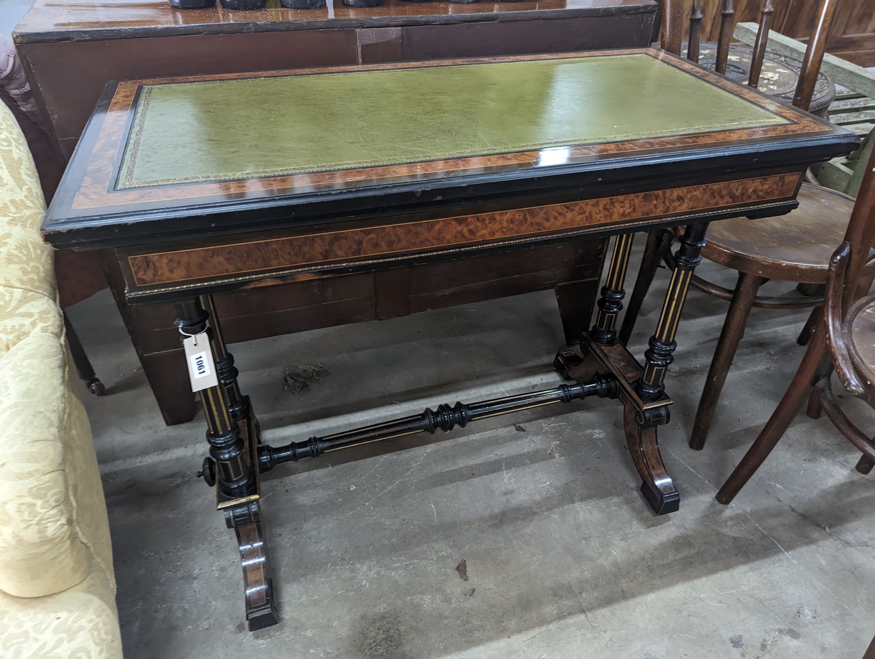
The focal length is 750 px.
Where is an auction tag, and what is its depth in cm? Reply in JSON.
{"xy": [199, 361], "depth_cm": 87.0}
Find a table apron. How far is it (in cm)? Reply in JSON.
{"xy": [438, 234], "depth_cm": 82.2}
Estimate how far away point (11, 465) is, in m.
0.774
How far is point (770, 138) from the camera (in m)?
0.886
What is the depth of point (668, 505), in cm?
117.6
